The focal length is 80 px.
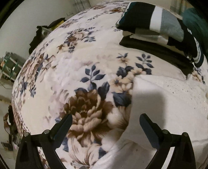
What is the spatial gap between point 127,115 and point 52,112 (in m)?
0.205

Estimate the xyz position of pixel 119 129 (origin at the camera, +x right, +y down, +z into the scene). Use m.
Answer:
(0.033, 0.100, 0.162)

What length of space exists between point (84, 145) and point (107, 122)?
8.2cm

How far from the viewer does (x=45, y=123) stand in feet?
0.615

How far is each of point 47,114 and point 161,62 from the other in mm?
388

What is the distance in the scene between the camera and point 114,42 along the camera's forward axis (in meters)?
0.273

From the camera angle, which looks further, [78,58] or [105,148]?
[78,58]

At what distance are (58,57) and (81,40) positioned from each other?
0.123 meters

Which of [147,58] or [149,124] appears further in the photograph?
[147,58]

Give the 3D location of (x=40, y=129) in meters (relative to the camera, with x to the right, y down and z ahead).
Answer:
(-0.208, 0.141, 0.182)

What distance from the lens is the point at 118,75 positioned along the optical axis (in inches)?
8.51

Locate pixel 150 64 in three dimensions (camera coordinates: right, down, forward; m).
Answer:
(0.137, -0.060, 0.215)

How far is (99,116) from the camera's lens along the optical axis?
18.1 cm

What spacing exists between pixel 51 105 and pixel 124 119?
0.682 feet

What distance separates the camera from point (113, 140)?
15.3 centimetres

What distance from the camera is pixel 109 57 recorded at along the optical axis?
247 millimetres

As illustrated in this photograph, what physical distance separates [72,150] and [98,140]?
8.1 cm

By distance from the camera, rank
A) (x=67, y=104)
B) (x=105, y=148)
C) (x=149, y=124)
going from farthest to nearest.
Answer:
(x=67, y=104) → (x=105, y=148) → (x=149, y=124)

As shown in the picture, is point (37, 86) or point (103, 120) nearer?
point (103, 120)

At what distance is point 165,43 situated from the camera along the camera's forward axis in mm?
162

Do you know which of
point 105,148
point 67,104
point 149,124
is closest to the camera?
point 149,124

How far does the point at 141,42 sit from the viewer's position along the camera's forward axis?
0.229 m

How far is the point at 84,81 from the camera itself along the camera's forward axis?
0.224 m
